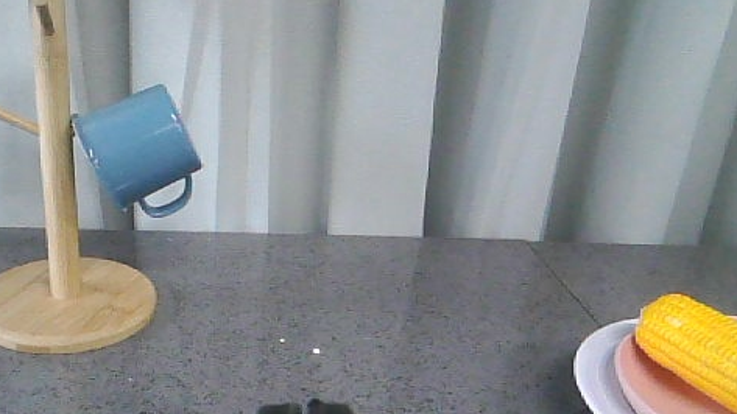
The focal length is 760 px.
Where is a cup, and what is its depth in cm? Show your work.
Pixel: (136, 140)
Edges: (99, 175), (187, 135)
Size in pixels = sqrt((187 - 99)^2 + (175 - 135)^2) = 97 px
Real size: about 6.4 cm
Depth = focal length * real size / size in pixels = 760 * 6.4 / 97 = 50.1 cm
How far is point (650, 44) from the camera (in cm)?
70.8
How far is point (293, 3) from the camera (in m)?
0.661
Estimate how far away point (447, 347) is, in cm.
57.5
